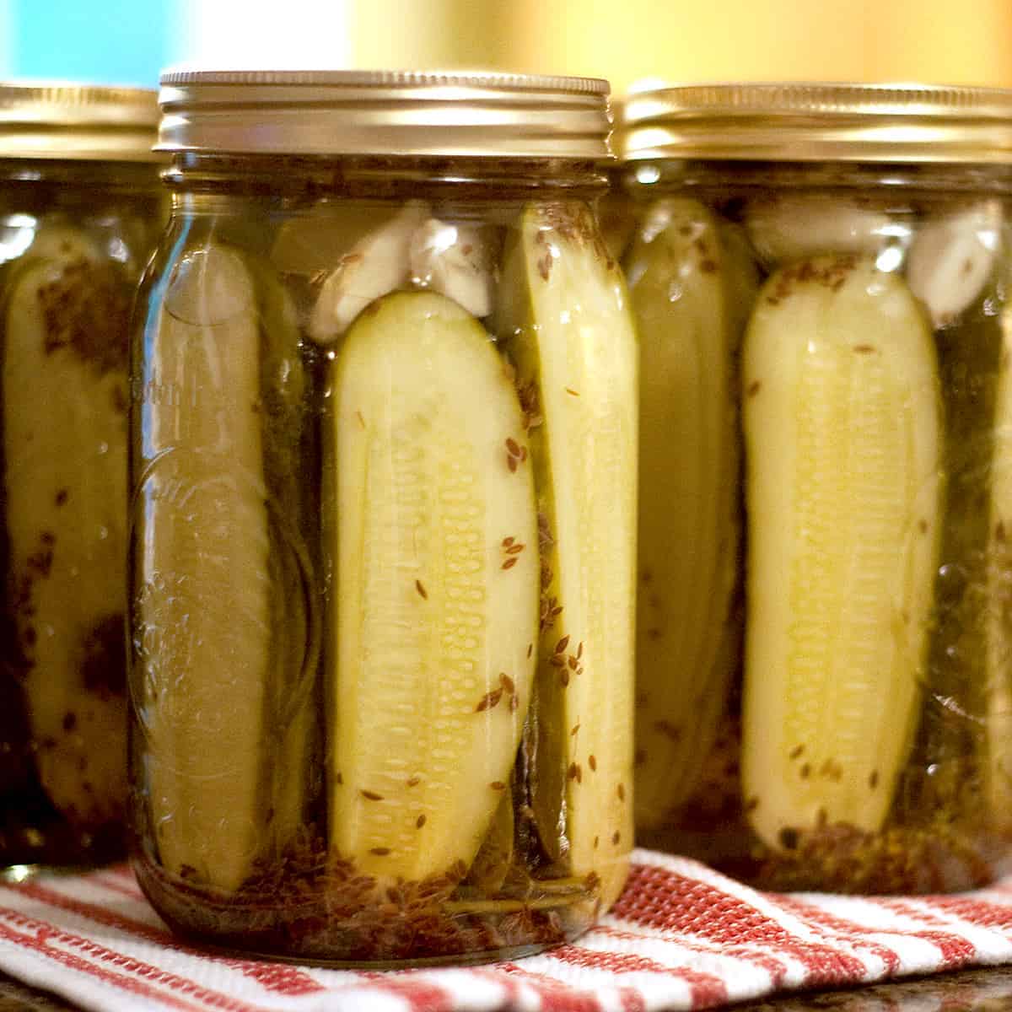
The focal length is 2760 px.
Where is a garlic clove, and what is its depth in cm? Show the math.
Pixel: (818, 228)
Edge pixels: (745, 224), (909, 228)
Size in pixels = √((909 - 745)² + (228 - 224)²) = 164 px
Actual size ≈ 3.5 cm
Depth = focal length · actual size / size in pixels = 2760 · 3.5 / 164 = 58.9 cm
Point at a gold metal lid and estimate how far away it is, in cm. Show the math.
Pixel: (385, 112)
Edge pixels: (164, 110), (607, 115)
Size in pixels = √((607 - 164)² + (115 - 110)²) = 443 px
Actual size ≈ 8.4 cm
Depth = focal length · actual size / size in pixels = 2760 · 8.4 / 443 = 52.3 cm
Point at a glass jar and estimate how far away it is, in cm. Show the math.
Pixel: (384, 520)
Edge pixels: (379, 963), (384, 77)
Size in pixels = √((384 - 379)² + (963 - 77)²) = 886 px
Actual size ≈ 17.2 cm
Depth = focal length · actual size / size in pixels = 2760 · 17.2 / 886 = 53.6 cm
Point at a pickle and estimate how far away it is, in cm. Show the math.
Pixel: (581, 530)
Edge pixels: (566, 212), (606, 905)
Size in pixels = √((606 - 566)² + (905 - 212)²) = 694 px
Actual size ≈ 13.8 cm
Depth = focal length · actual size / size in pixels = 2760 · 13.8 / 694 = 54.9 cm
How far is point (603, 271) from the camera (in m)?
0.556
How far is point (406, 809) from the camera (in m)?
0.534
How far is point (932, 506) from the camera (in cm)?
58.8
